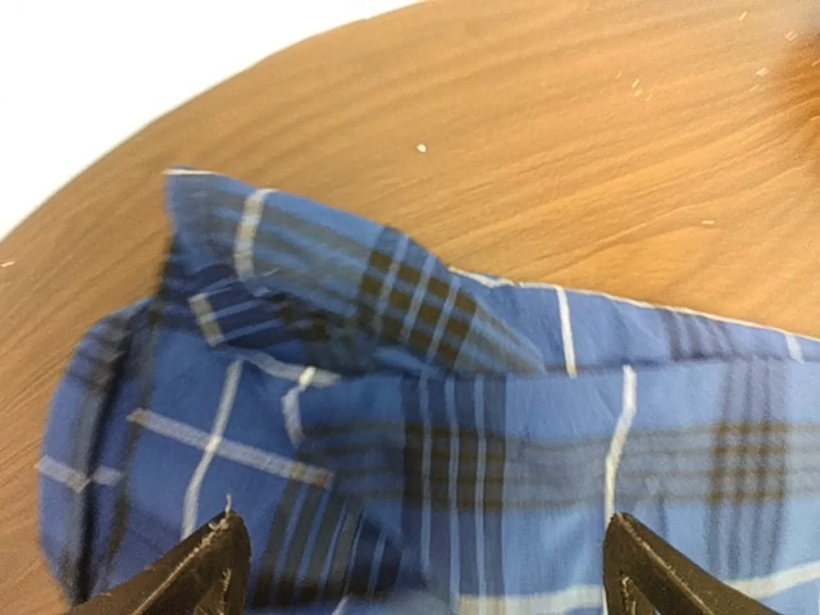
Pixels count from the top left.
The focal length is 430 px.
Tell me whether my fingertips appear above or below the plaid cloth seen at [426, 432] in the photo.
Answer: Below
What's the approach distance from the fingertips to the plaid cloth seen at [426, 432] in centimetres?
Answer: Approximately 5.8 cm
